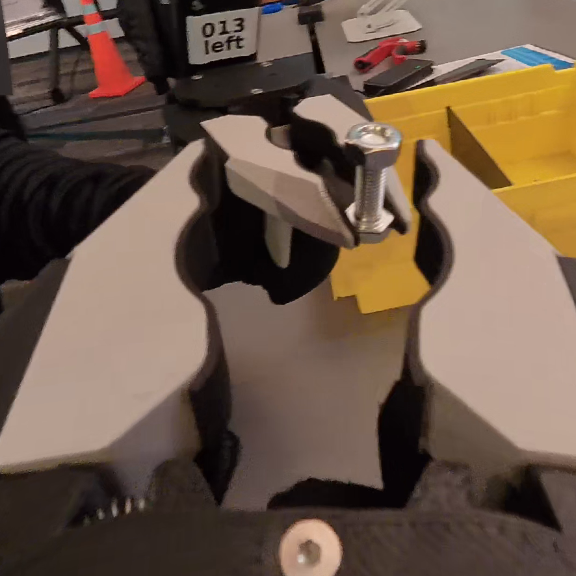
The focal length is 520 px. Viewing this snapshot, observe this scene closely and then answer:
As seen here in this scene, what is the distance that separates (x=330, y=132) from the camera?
22.1cm

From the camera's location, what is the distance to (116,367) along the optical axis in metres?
0.076

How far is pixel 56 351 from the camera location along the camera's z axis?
0.078m

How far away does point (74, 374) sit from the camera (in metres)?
0.076

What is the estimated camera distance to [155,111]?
307.9cm

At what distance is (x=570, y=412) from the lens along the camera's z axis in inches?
2.71

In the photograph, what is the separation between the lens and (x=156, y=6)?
1.930 m

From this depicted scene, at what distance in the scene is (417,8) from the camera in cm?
123.2

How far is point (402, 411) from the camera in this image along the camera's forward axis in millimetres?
353
